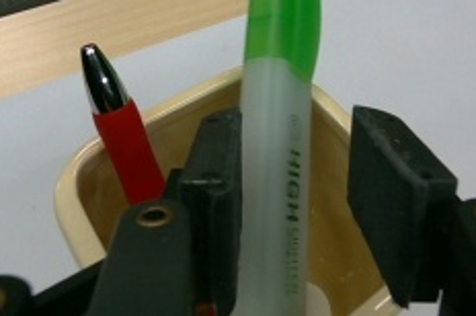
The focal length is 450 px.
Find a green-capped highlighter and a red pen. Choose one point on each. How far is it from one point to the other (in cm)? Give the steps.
Green-capped highlighter: pixel (278, 175), depth ≈ 9.8 cm
Red pen: pixel (128, 144), depth ≈ 11.3 cm
Difference across the image ≈ 3.8 cm
Depth difference = 11.3 - 9.8 = 1.5 cm
Total distance = sqrt(difference across the image^2 + depth difference^2) = sqrt(3.8^2 + 1.5^2) = 4.1 cm
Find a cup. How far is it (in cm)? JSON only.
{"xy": [81, 175], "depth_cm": 11.8}
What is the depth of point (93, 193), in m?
0.122
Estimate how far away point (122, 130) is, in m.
0.110
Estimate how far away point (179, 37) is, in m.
0.311
